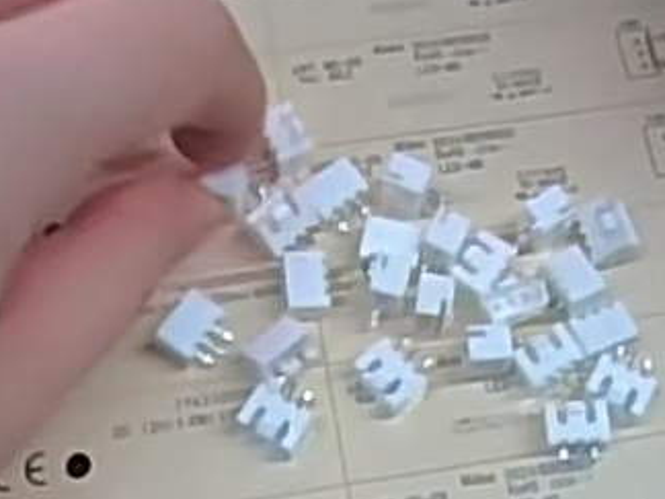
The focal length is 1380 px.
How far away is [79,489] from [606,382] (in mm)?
85

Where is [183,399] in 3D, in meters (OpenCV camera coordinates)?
(-0.024, 0.024, 0.224)

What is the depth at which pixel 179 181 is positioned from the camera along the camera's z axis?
224 mm

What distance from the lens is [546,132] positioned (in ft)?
0.80

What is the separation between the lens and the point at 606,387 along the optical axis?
0.22 meters

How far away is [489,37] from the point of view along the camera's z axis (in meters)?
0.25

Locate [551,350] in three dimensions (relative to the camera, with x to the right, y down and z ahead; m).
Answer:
(0.036, 0.016, 0.223)

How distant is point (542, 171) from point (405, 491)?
0.06 metres

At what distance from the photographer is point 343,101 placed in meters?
0.25

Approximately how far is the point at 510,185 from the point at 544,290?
24 mm

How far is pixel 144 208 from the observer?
0.691 feet

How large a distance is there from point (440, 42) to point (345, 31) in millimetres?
17

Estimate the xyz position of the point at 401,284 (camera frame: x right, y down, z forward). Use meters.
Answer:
(0.011, 0.006, 0.223)

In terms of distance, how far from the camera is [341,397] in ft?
0.74

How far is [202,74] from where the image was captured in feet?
0.63

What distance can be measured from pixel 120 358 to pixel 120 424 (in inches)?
0.43

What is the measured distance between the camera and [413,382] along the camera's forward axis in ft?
0.73
